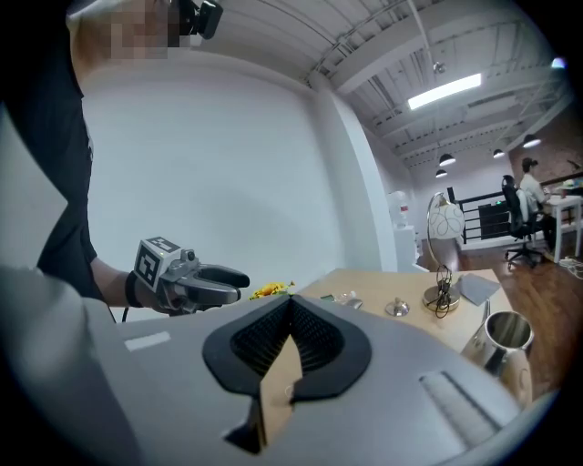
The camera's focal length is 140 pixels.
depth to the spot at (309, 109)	120 cm
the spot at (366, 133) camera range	209 cm
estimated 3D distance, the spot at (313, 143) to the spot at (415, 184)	625 cm
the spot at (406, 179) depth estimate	385 cm
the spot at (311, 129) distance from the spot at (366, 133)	175 cm
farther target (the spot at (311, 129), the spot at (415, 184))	The spot at (415, 184)
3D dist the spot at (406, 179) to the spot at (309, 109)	466 cm
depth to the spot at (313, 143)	113 cm
